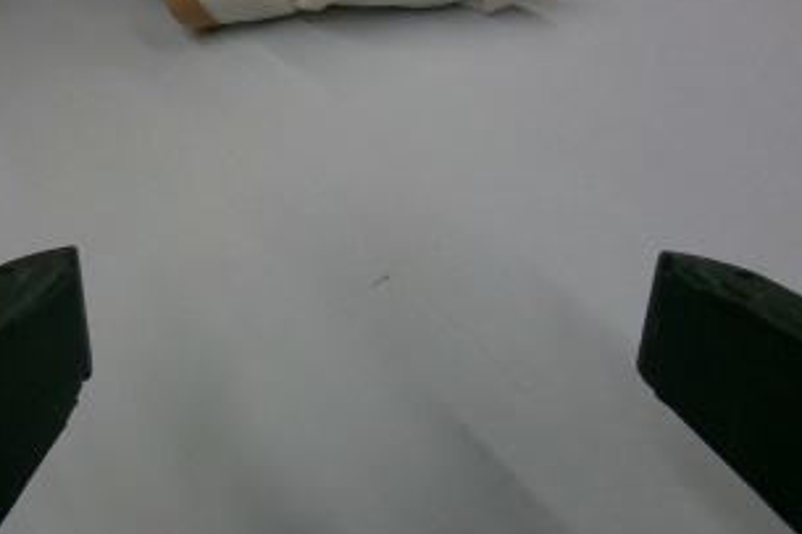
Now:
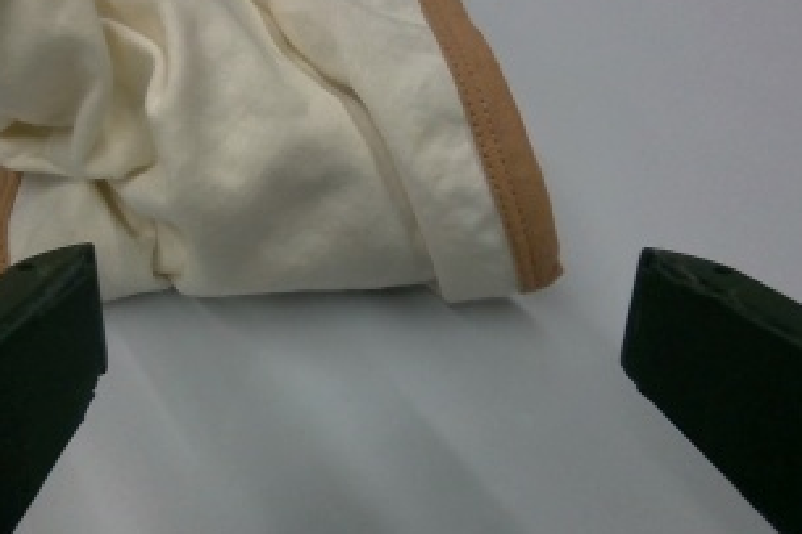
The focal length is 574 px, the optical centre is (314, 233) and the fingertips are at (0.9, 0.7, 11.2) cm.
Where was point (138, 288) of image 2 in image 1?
[276, 10]
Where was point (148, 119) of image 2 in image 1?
out of view
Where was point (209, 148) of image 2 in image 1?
out of view
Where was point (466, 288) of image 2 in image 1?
out of view
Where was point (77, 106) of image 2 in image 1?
out of view
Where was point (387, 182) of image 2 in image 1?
out of view
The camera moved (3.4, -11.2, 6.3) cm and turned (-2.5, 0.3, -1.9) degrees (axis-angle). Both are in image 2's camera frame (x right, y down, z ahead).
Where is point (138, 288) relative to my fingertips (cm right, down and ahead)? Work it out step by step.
Same point in image 1: (276, 10)
Lens distortion: small
Without the rotation = (276, 10) rotated by (2.5, -0.3, 1.9) degrees = (280, -21)
Parallax in y = -21 - 288 = -309 px
Pixels from centre = -21 - 233 = -254 px
Depth = (focal length * move down - pixels from centre * move ahead) / parallax = (574 * (-11.2) - (-254) * 6.3) / (-309) = (-6428.8 - (-1600.2)) / (-309) = -4828.6 / (-309) = 15.6 cm
Right of the camera = (x - centre x) * depth / focal length = (138 - 314) * 15.6 / 574 = -4.8 cm
Down from the camera = (y - centre y) * depth / focal length = (288 - 233) * 15.6 / 574 = 1.5 cm
From the fingertips = (right, down, depth) - fingertips = (-4.8, 1.5, 15.6) - (0.9, 0.7, 11.2) = (-5.7, 0.8, 4.4) cm
Would the fingertips close on that exact spot? no
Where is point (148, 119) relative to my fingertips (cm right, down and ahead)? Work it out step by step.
Same point in image 1: out of view, so can't triangulate
Depth: about 12.7 cm
Right of the camera = (x - centre x) * depth / focal length = (148 - 314) * 12.7 / 574 = -3.7 cm
Down from the camera = (y - centre y) * depth / focal length = (119 - 233) * 12.7 / 574 = -2.5 cm
From the fingertips = (right, down, depth) - fingertips = (-3.7, -2.5, 12.7) - (0.9, 0.7, 11.2) = (-4.6, -3.2, 1.5) cm
Would the fingertips close on that exact spot? no
